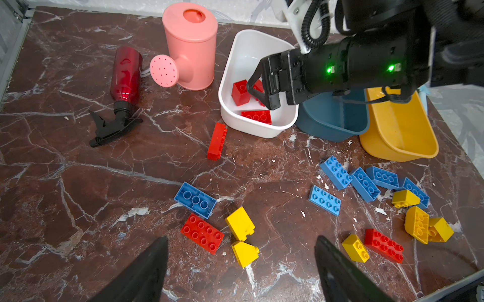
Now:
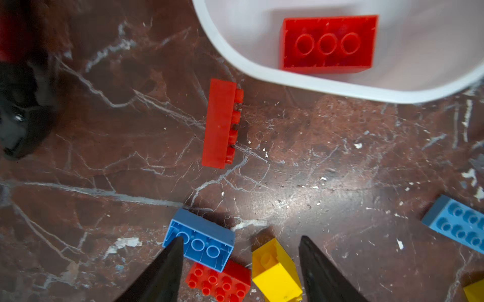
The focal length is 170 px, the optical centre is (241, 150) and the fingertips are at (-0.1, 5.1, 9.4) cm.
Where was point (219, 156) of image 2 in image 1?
[216, 149]
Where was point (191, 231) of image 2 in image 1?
[194, 189]
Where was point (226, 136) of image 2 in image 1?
[219, 142]
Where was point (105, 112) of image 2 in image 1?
[157, 133]
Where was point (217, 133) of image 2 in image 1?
[216, 140]
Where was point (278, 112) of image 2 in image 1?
[239, 143]
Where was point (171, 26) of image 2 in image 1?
[198, 109]
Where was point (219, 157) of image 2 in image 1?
[216, 150]
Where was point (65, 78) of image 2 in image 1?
[142, 117]
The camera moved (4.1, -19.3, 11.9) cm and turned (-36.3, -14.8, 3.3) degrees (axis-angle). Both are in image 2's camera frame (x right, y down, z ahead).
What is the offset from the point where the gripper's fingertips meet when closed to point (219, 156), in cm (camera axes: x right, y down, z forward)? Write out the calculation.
In image 1: (216, 149)
Lens distortion: small
Without the rotation = (216, 149) rotated by (36.3, 14.8, -3.3) degrees = (257, 24)
Disparity in y = 24 - 156 = -132 px
Pixels from centre = 24 - 150 = -126 px
Depth = (focal length * move down - pixels from centre * move ahead) / disparity = (170 * (-19.3) - (-126) * 11.9) / (-132) = (-3281 - (-1499.4)) / (-132) = -1781.6 / (-132) = 13.5 cm
Right of the camera = (x - centre x) * depth / focal length = (219 - 241) * 13.5 / 170 = -1.7 cm
Down from the camera = (y - centre y) * depth / focal length = (156 - 150) * 13.5 / 170 = 0.5 cm
Offset = (right, down, depth) - fingertips = (-1.7, 0.5, 13.5) - (-0.1, 5.1, 9.4) = (-1.6, -4.6, 4.1) cm
Would the fingertips close on that exact spot? no
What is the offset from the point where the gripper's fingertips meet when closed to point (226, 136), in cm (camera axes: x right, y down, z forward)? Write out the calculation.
In image 1: (219, 142)
Lens distortion: small
Without the rotation = (219, 142) rotated by (36.3, 14.8, -3.3) degrees = (261, 12)
Disparity in y = 12 - 136 = -124 px
Pixels from centre = 12 - 150 = -138 px
Depth = (focal length * move down - pixels from centre * move ahead) / disparity = (170 * (-19.3) - (-138) * 11.9) / (-124) = (-3281 - (-1642.2)) / (-124) = -1638.8 / (-124) = 13.2 cm
Right of the camera = (x - centre x) * depth / focal length = (226 - 241) * 13.2 / 170 = -1.2 cm
Down from the camera = (y - centre y) * depth / focal length = (136 - 150) * 13.2 / 170 = -1.1 cm
Offset = (right, down, depth) - fingertips = (-1.2, -1.1, 13.2) - (-0.1, 5.1, 9.4) = (-1.1, -6.2, 3.8) cm
Would the fingertips close on that exact spot? no
